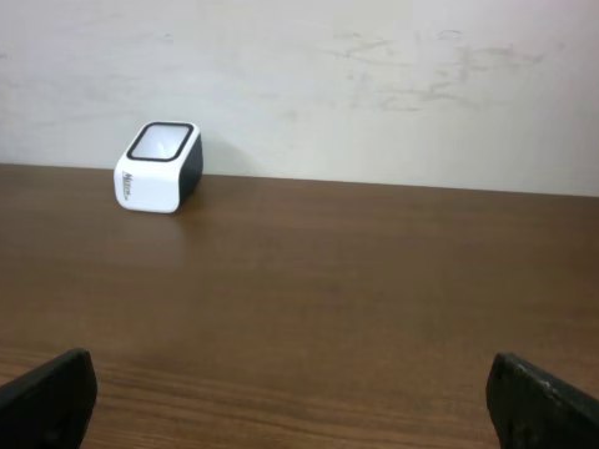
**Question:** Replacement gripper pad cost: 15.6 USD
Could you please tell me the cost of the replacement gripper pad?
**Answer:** 15.6 USD

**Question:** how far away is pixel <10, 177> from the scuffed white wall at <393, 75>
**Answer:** The distance from the scuffed white wall at <393, 75> to pixel <10, 177> is 60.7 cm.

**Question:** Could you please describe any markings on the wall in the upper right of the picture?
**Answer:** It has faint greyish scuffs and smudges.

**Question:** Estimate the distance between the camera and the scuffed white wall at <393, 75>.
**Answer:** The camera sees the scuffed white wall at <393, 75> at a depth of 54.9 cm.

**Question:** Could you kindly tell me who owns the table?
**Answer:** I can't tell from the photo.

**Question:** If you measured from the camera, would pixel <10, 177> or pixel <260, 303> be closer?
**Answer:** Of the two, pixel <10, 177> and pixel <260, 303>, the one nearest the camera is pixel <260, 303>.

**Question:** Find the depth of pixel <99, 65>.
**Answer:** The camera sees pixel <99, 65> at a depth of 58.8 cm.

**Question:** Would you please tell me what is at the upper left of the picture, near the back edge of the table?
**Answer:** It is a small white and black box-shaped device with a slanted, pale panel framed in black.

